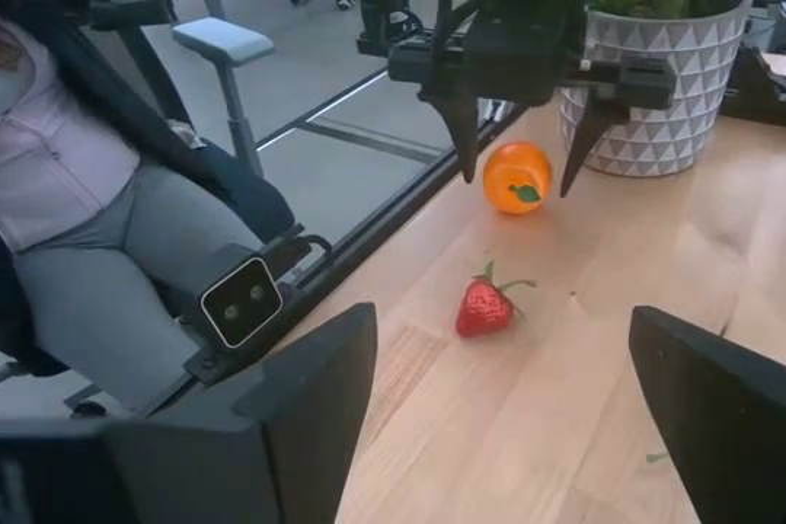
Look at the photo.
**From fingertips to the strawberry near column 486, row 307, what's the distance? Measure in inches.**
6.4 in

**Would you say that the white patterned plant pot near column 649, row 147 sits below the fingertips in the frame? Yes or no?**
No

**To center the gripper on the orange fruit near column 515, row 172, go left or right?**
Right

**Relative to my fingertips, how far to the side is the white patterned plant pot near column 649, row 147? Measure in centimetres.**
Right: 14.4 cm

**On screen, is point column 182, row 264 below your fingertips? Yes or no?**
No

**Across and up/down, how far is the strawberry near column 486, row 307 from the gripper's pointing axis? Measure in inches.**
Right: 0.2 in / down: 2.6 in

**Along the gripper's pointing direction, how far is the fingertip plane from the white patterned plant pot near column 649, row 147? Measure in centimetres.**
29.1 cm

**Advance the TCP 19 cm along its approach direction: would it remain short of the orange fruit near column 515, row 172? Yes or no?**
Yes

